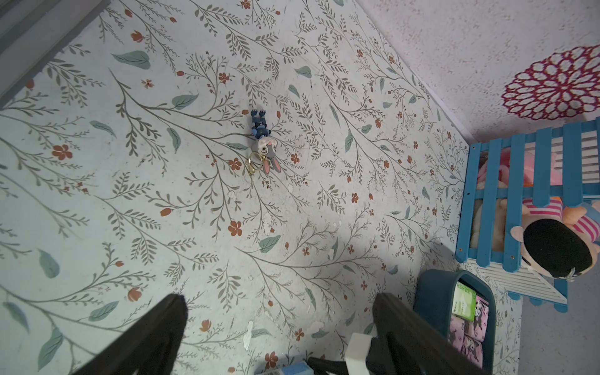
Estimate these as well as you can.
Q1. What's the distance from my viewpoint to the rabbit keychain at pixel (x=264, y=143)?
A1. approx. 27 cm

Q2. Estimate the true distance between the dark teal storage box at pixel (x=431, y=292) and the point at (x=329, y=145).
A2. approx. 31 cm

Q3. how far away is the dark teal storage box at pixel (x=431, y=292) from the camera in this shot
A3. approx. 38 cm

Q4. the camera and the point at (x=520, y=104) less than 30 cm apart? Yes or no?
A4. no

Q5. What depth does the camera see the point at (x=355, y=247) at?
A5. approx. 35 cm

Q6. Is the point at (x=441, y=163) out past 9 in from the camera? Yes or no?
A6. yes

